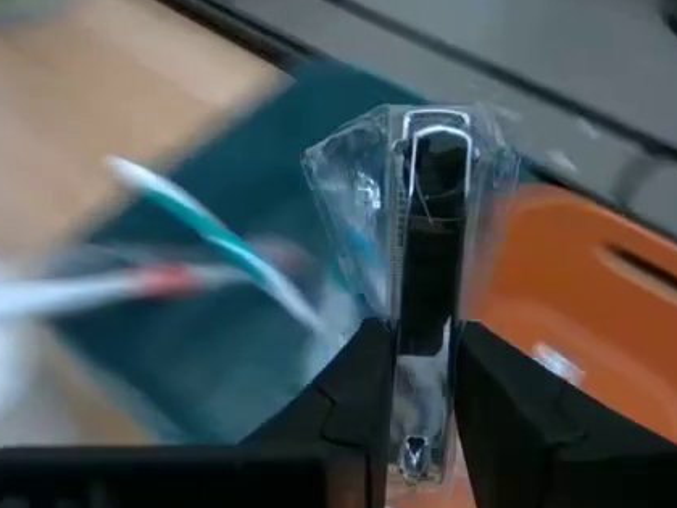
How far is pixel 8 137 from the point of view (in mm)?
406

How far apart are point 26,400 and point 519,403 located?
28.8cm

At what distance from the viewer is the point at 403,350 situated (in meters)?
0.087

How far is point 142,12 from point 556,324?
0.462m

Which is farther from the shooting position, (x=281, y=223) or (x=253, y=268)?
(x=281, y=223)

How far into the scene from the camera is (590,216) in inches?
9.04

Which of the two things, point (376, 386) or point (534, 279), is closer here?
point (376, 386)

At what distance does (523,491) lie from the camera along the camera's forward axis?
0.215ft

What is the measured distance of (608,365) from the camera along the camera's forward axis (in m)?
0.261

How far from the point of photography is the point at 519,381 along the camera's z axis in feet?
0.243

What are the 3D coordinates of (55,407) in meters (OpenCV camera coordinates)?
(-0.145, 0.079, 0.275)

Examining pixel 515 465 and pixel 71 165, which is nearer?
pixel 515 465

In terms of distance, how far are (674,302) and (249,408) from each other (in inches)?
8.19

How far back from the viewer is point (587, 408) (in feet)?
0.215

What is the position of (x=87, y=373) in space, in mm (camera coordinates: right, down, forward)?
(-133, 64, 284)

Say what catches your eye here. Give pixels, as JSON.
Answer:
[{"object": "small clear-wrapped silvery tube", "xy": [416, 200]}]

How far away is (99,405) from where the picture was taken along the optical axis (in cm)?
27.4
